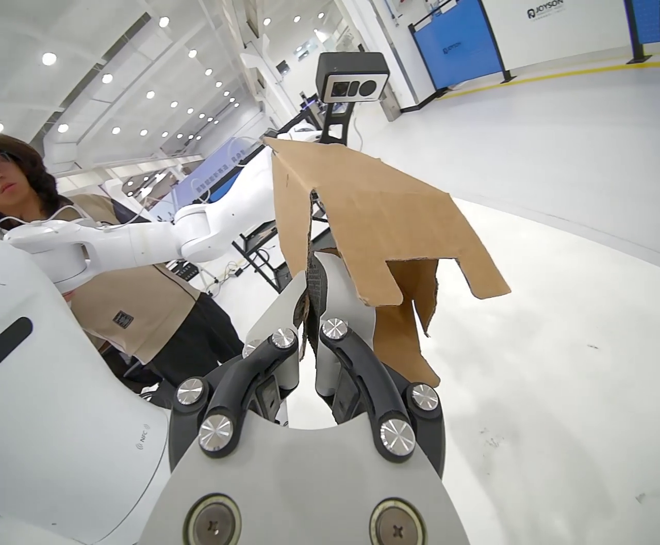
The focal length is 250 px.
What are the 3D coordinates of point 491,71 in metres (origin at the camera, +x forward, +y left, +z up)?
(2.447, -1.823, 2.036)

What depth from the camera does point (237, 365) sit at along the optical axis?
7.9 cm

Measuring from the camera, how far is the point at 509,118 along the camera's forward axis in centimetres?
201.6

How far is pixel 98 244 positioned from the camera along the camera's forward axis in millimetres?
477

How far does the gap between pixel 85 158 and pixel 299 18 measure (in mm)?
4388

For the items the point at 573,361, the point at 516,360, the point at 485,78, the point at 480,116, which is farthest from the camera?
the point at 485,78

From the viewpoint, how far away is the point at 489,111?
2.329 meters

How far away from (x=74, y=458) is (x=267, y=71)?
552.0 cm

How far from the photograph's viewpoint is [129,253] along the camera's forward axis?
507mm

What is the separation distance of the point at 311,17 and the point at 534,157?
4644mm

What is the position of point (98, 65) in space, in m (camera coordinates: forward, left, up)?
(3.153, 2.929, 2.717)

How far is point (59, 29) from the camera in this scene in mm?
2354

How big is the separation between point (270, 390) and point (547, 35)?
3307mm

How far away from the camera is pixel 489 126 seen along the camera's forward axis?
2146mm

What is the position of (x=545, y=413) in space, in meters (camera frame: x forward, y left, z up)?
(0.262, -0.257, -0.164)

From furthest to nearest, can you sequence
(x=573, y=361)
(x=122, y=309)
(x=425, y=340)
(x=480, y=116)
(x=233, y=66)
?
(x=233, y=66), (x=480, y=116), (x=122, y=309), (x=425, y=340), (x=573, y=361)

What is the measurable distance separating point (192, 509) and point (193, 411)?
25 millimetres

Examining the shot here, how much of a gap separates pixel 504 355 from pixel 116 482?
54.4 cm

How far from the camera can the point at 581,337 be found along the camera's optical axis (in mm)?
288

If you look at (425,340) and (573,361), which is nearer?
(573,361)

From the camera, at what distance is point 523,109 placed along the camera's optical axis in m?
1.991

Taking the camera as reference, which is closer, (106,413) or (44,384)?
(44,384)
